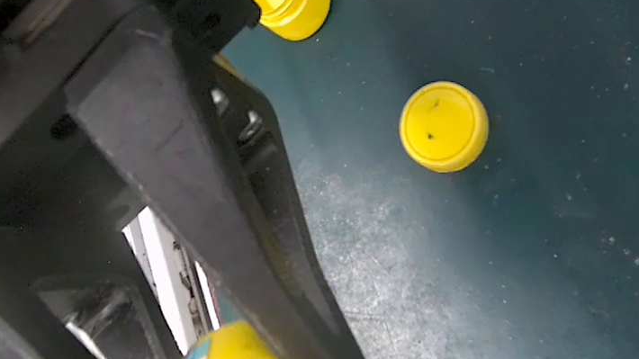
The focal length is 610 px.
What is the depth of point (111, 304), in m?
0.13
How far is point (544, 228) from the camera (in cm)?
22.8
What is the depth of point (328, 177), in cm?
28.2
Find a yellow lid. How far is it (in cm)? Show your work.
Pixel: (441, 112)
Endpoints: (443, 82), (443, 171)
Apparent size = 171 - 82 = 89 px
Actual size ≈ 3.4 cm
Distance = focal length × actual size / apparent size = 610 × 3.4 / 89 = 23.3 cm
